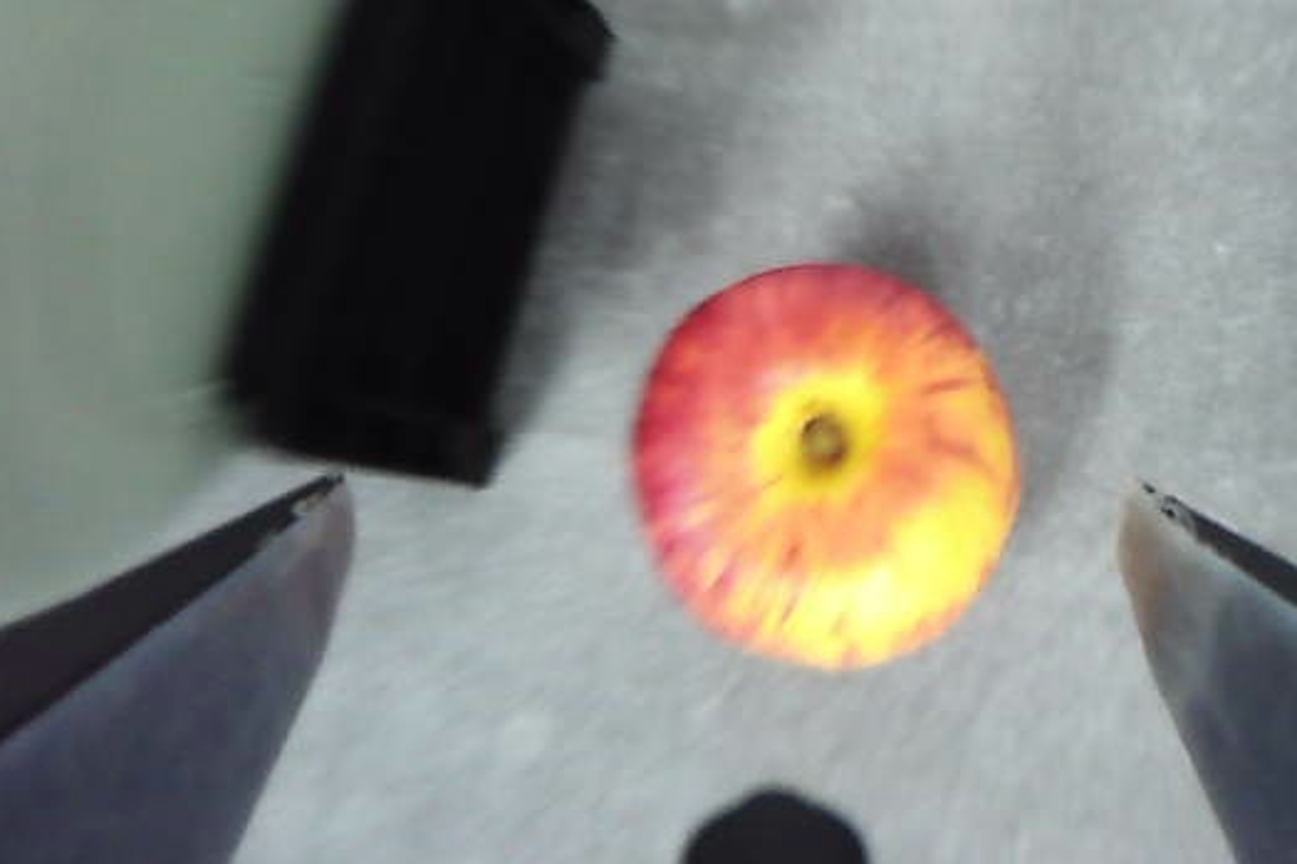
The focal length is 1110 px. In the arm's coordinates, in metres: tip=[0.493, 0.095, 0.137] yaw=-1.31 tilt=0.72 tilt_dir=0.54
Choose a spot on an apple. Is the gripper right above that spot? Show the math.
Apple: at (827, 449)
Going straight down, the gripper lands at: (832, 546)
Gap right in the image ~ -0.001 m
Gap up in the image ~ 0.017 m
Image right, in the arm's axes = (cos(yaw), sin(yaw)) = (cos(-1.31), sin(-1.31)) = (0.258, -0.966)
Image up, in the arm's axes = (-sin(yaw), cos(yaw)) = (0.966, 0.258)
Move = gap right * image right + gap up * image up = -0.001 * (0.258, -0.966) + 0.017 * (0.966, 0.258) = (0.016, 0.005) m
Goal = tip + move = (0.493, 0.095) + (0.016, 0.005) = (0.509, 0.100) m
Distance to move = sqrt(0.016**2 + 0.005**2) = 0.017 m
Lined up (within 0.02 m)? 0.017 < 0.02, so yes
